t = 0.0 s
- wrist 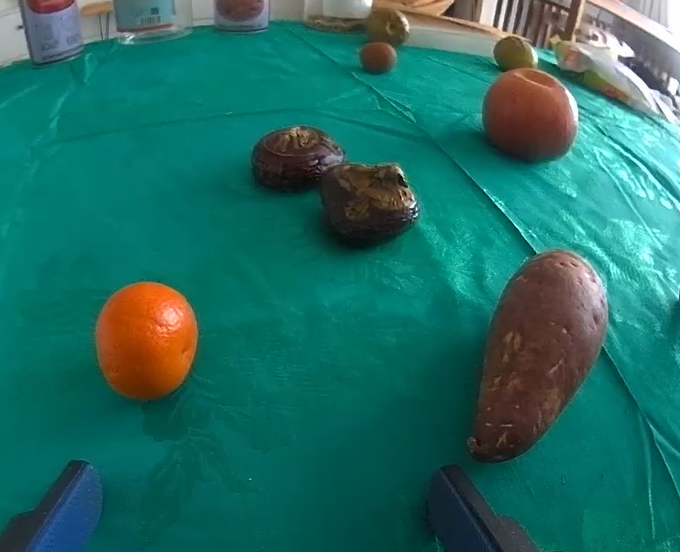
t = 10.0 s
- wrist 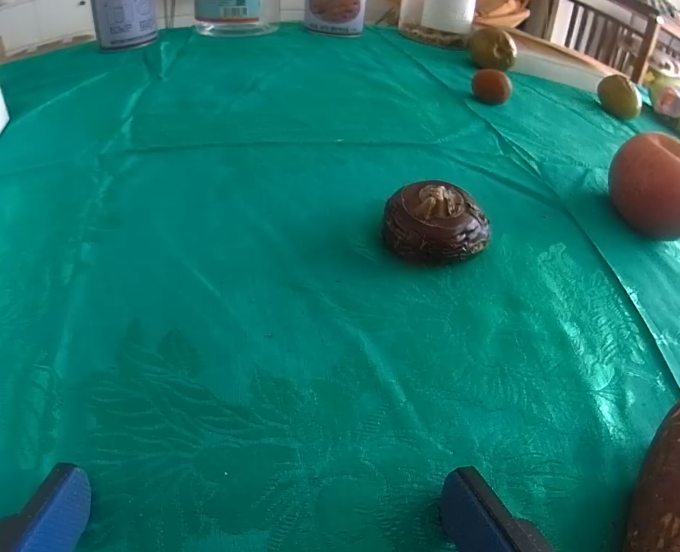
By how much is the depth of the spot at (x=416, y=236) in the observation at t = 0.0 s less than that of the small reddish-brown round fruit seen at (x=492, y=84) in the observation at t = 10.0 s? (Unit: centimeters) 12.0 cm
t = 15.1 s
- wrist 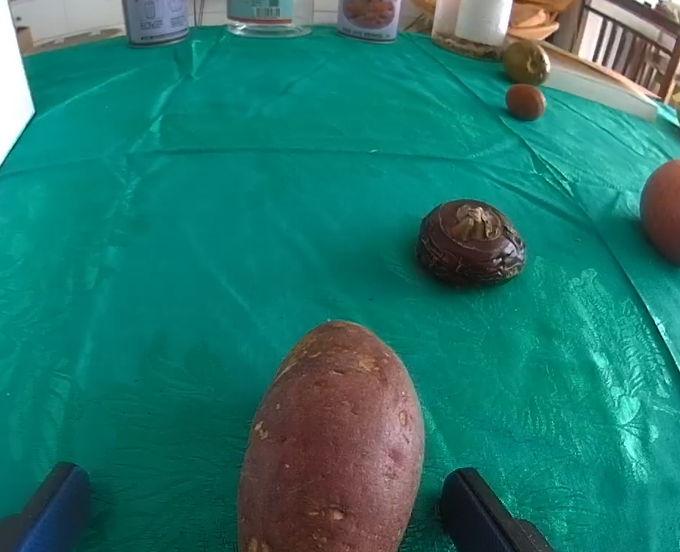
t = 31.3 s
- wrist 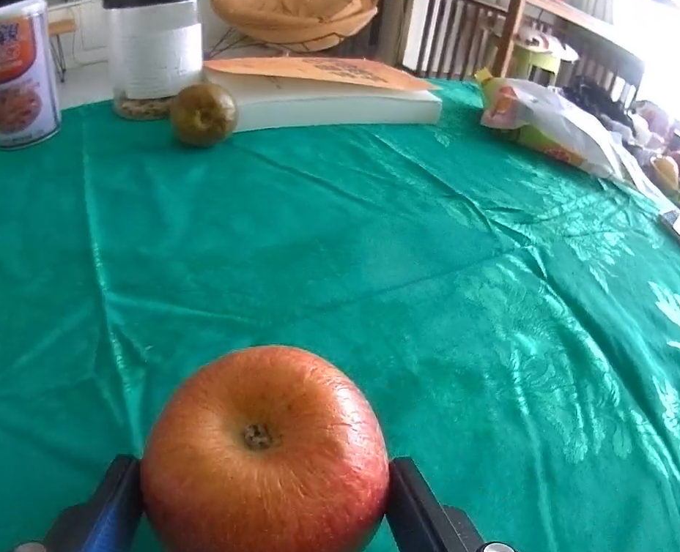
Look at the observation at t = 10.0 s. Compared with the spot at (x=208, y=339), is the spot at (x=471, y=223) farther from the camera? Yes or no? yes
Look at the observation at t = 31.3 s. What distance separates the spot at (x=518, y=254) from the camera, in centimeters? around 27.3 cm
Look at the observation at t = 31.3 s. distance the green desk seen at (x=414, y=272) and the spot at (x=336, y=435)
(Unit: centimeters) around 15.8 cm
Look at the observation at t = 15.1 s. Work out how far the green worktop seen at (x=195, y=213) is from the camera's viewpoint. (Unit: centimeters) around 18.4 cm
